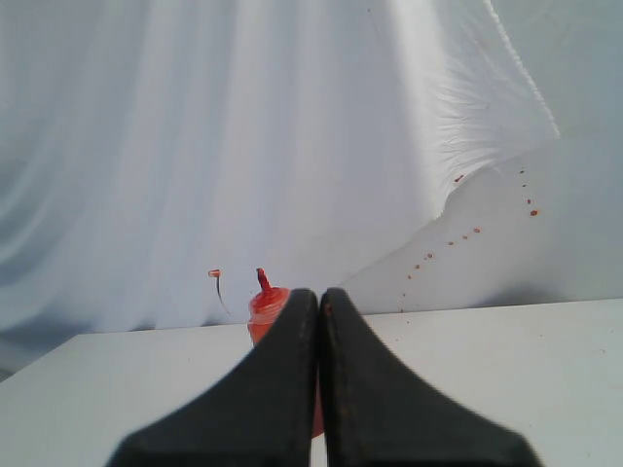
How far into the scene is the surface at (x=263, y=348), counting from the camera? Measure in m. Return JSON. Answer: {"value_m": 0.087}
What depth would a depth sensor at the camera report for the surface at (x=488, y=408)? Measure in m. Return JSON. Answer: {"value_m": 0.536}
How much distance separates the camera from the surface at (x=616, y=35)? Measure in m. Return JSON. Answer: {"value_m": 0.570}
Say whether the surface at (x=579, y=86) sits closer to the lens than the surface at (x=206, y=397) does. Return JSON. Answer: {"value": false}
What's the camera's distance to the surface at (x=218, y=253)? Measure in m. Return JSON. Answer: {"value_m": 0.939}
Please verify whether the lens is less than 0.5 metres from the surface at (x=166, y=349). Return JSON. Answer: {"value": false}
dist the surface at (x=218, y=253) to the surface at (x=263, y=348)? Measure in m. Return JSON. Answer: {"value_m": 0.871}
